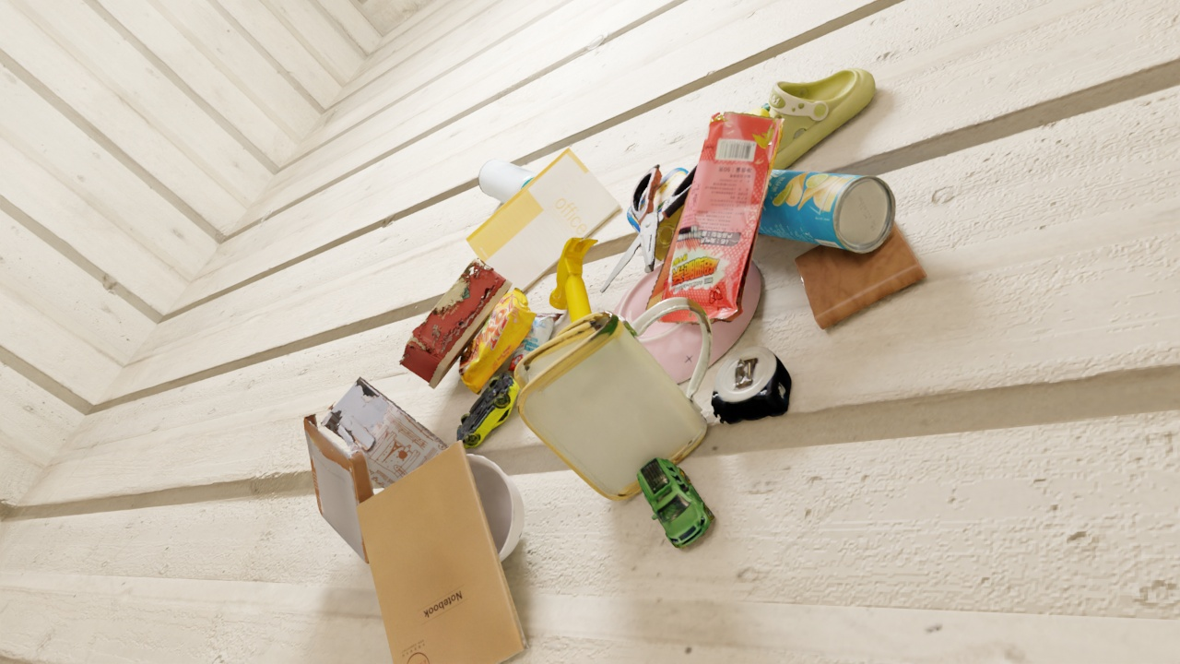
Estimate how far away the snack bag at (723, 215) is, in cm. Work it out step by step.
Edge pixels: (754, 114), (707, 316)
Actual span ≈ 20.2 cm
Apparent span = √((754 - 707)² + (316 - 114)²) = 207 px
Focal length ≈ 850 px
Depth = focal length × actual span / apparent span = 850 × 20.2 / 207 = 82.9 cm
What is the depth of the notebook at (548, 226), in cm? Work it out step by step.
Edge pixels: (490, 267), (595, 176)
Actual span ≈ 19.8 cm
Apparent span = √((595 - 490)² + (267 - 176)²) = 139 px
Depth = focal length × actual span / apparent span = 850 × 19.8 / 139 = 121.1 cm
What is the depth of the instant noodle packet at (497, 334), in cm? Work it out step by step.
Edge pixels: (526, 296), (466, 386)
Actual span ≈ 13.6 cm
Apparent span = √((526 - 466)² + (386 - 296)²) = 108 px
Depth = focal length × actual span / apparent span = 850 × 13.6 / 108 = 107.0 cm
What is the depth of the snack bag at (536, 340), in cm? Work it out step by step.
Edge pixels: (547, 313), (513, 371)
Actual span ≈ 8.3 cm
Apparent span = √((547 - 513)² + (371 - 313)²) = 67 px
Depth = focal length × actual span / apparent span = 850 × 8.3 / 67 = 105.3 cm
